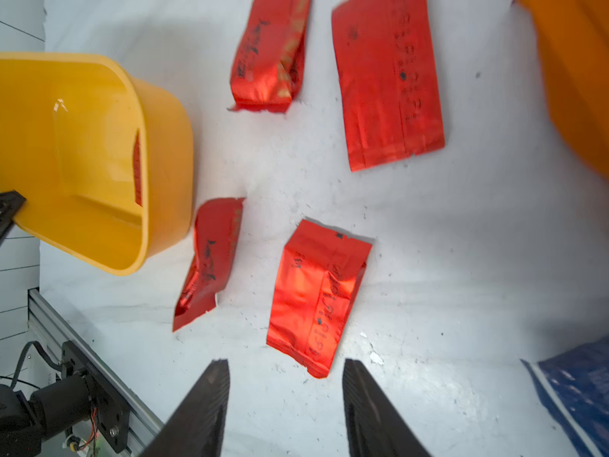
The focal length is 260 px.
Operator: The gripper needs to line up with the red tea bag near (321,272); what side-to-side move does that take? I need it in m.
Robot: right: 0.02
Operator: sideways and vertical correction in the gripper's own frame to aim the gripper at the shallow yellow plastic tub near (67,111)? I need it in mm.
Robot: left: 266 and up: 68
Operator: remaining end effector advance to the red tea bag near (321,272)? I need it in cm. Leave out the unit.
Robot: 8
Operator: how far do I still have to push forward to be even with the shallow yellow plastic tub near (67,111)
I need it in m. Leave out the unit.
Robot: 0.27
